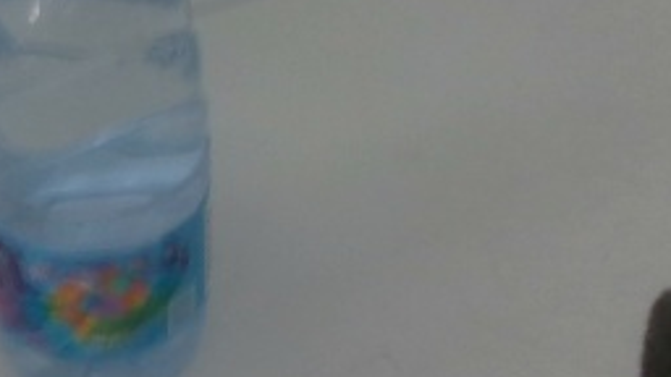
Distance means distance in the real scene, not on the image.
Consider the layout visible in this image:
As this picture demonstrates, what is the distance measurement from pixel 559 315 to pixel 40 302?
0.17 metres

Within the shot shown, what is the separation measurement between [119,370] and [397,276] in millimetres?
109

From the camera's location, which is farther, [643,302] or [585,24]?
[585,24]

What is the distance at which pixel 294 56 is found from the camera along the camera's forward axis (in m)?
0.53

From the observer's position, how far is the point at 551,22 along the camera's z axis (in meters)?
0.56

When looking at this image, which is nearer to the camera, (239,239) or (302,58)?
(239,239)

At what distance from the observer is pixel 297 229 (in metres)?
0.44

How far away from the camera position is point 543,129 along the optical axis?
0.49 m

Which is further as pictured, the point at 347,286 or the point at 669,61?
the point at 669,61

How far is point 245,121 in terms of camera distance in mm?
492

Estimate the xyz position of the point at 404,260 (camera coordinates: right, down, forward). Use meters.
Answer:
(0.024, 0.025, 0.427)

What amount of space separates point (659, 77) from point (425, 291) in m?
0.17

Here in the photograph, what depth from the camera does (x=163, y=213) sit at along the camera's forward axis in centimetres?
33.1

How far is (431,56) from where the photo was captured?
536 millimetres

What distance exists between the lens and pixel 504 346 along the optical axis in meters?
0.40

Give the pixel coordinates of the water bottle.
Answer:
(93, 113)

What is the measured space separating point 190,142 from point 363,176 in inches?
5.73

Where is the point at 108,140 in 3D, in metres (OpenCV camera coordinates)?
(-0.059, -0.012, 0.304)
